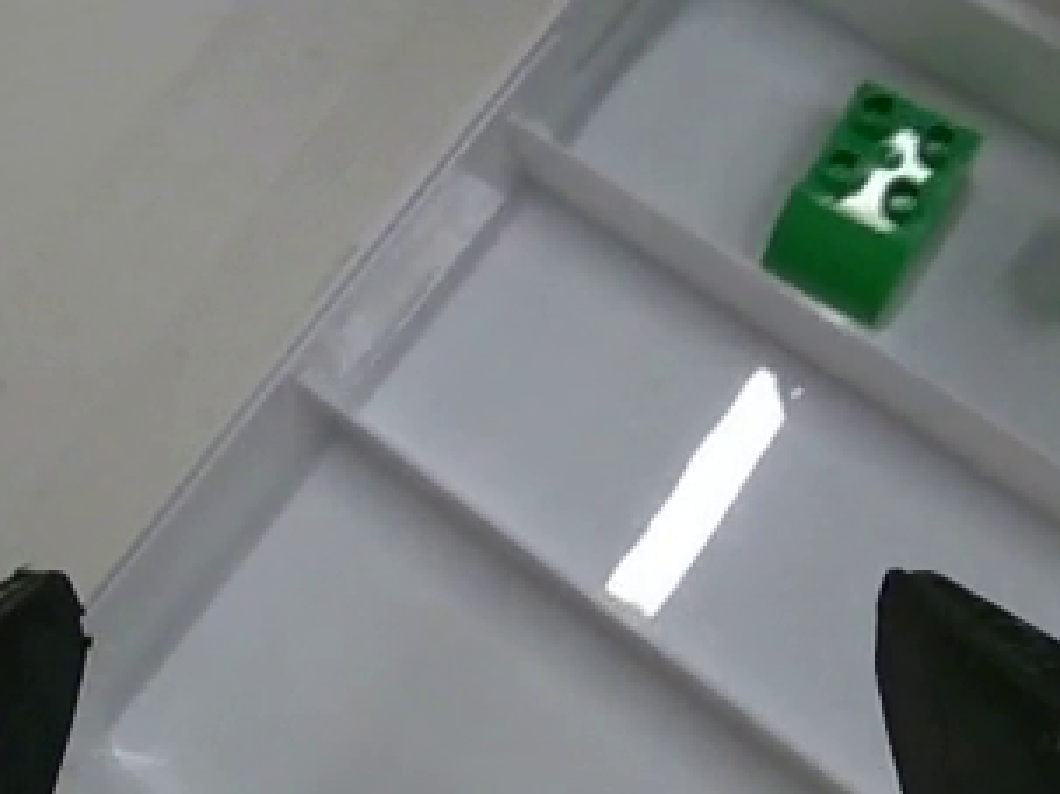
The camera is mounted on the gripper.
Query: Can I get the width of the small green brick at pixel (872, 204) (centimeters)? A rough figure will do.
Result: Roughly 3 centimeters.
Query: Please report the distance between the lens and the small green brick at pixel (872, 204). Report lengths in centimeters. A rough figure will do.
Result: 32 centimeters, roughly.
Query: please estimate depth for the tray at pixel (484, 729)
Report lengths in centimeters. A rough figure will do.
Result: Approximately 32 centimeters.
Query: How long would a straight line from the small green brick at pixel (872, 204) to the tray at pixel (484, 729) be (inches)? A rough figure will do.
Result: Best guess: 6 inches.
